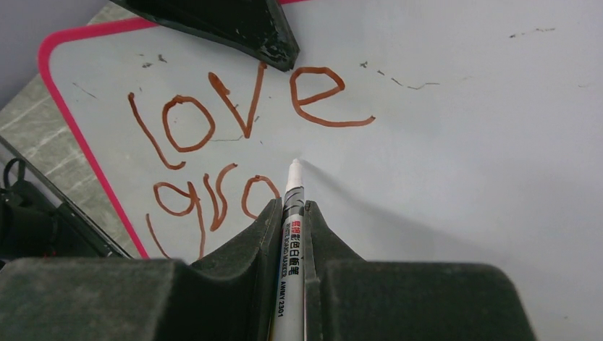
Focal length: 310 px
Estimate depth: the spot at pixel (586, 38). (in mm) Approx. 145 mm
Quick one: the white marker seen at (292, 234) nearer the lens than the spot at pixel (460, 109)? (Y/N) Y
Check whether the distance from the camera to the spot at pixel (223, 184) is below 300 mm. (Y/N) Y
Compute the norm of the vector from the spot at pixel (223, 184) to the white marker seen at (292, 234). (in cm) Approx. 9.9 cm
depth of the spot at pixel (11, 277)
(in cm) Approx. 3.4 cm
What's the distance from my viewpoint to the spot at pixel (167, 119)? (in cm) Approx. 18.8 cm
